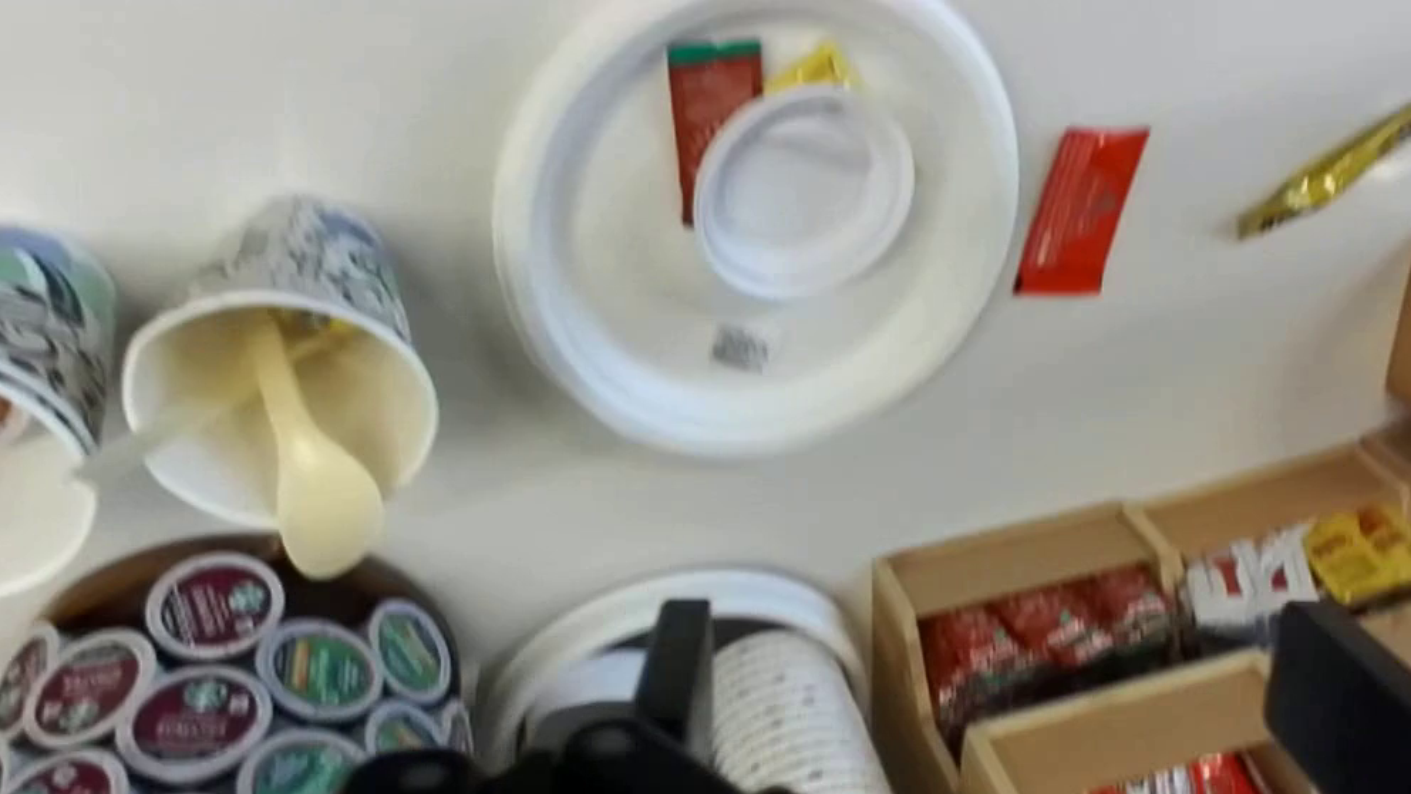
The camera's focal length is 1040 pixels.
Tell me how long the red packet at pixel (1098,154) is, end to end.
approx. 3.0 in
